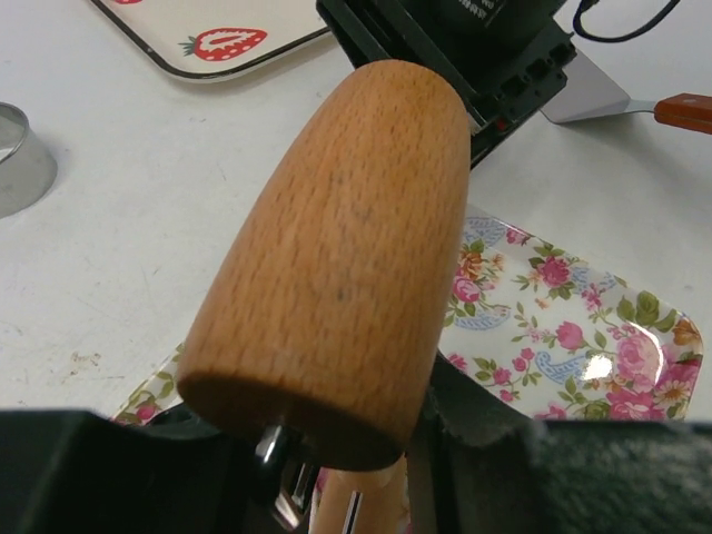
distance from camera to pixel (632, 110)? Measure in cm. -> 33.6
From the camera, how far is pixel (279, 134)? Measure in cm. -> 34.1
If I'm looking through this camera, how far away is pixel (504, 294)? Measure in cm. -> 26.1
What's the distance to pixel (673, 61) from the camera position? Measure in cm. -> 37.3
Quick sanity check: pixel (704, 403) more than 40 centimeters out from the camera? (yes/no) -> no
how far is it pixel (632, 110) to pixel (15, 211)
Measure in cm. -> 42.0
